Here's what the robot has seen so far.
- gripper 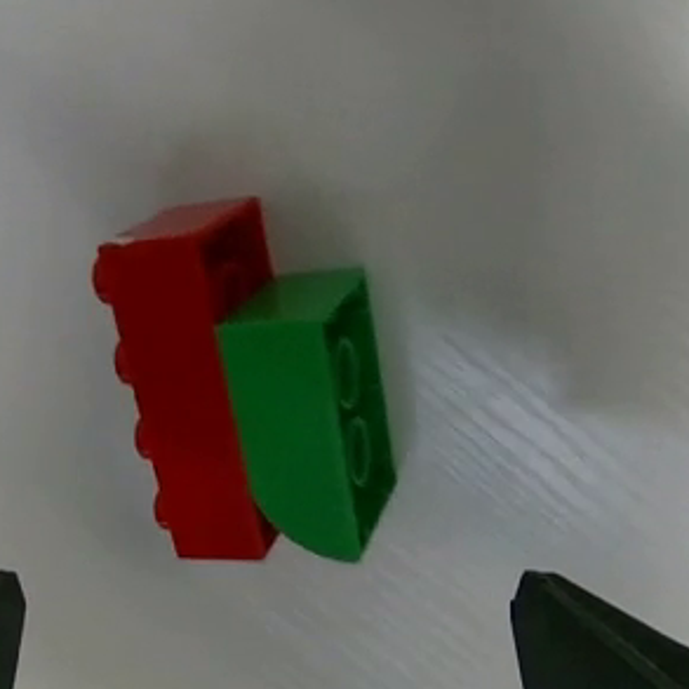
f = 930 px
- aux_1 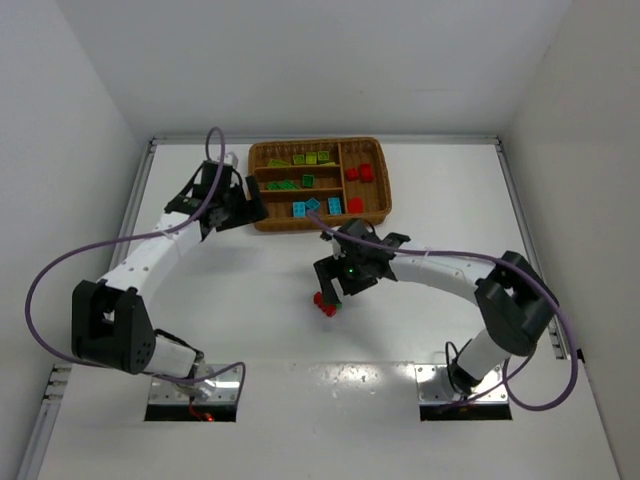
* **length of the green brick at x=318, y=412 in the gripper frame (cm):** 5.3
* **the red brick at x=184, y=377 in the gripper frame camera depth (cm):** 16.4
